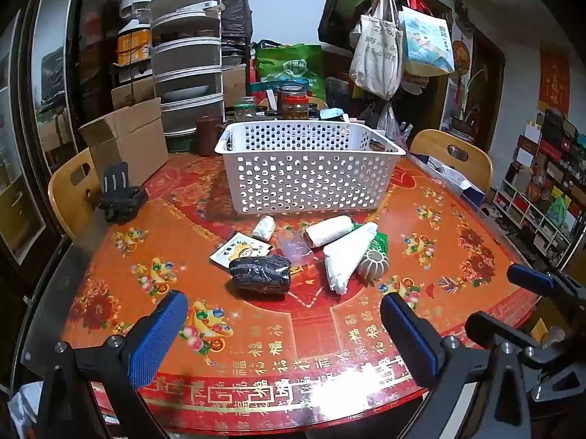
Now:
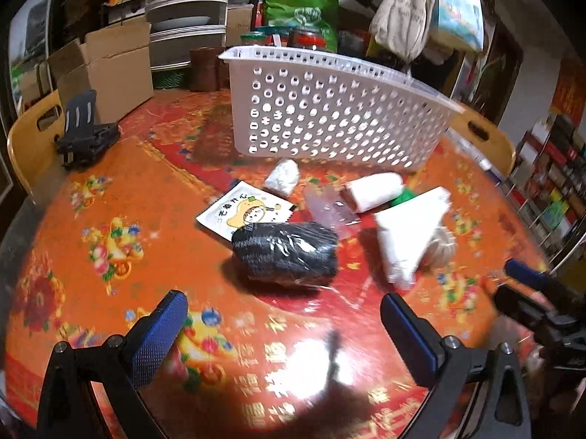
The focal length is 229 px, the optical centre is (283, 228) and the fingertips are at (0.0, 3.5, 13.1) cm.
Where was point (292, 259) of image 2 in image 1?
[261, 275]
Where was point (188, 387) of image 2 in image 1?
[202, 351]
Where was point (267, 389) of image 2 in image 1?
[249, 352]
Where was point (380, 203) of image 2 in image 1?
[334, 239]
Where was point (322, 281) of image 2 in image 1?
[280, 288]
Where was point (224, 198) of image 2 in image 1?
[227, 244]
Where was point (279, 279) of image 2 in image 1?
[255, 287]
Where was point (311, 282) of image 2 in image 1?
[273, 288]
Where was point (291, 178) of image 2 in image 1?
[269, 228]
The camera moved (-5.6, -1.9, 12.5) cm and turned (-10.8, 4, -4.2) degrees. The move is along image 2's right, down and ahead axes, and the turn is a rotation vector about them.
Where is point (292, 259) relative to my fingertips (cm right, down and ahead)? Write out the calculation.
In image 1: (261, 275)
Lens distortion: small
Without the rotation = (261, 275) rotated by (10.8, -4, 4.2) degrees = (244, 229)
Parallax in x = 244 - 292 = -48 px
Pixels from centre = 244 - 283 = -39 px
Depth = (focal length × move right - pixels from centre × move ahead) / parallax = (229 × (-5.6) - (-39) × 12.5) / (-48) = (-1282.4 - (-487.5)) / (-48) = -794.9 / (-48) = 16.6 cm
Right of the camera = (x - centre x) × depth / focal length = (292 - 283) × 16.6 / 229 = 0.7 cm
Down from the camera = (y - centre y) × depth / focal length = (259 - 228) × 16.6 / 229 = 2.2 cm
Offset = (right, down, depth) - fingertips = (0.7, 2.2, 16.6) - (0.0, 3.5, 13.1) = (0.7, -1.3, 3.5) cm
If I closed now, would that point be between the fingertips? no
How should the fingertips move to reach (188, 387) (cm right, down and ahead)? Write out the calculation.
In image 1: (202, 351)
Lens distortion: too large to triangulate
Depth ≈ 12.5 cm
Right of the camera ≈ -6.9 cm
Down from the camera ≈ 11.4 cm
Offset = (right, down, depth) - fingertips = (-6.9, 11.4, 12.5) - (0.0, 3.5, 13.1) = (-6.9, 7.9, -0.6) cm
If I closed now, would that point be between the fingertips? no
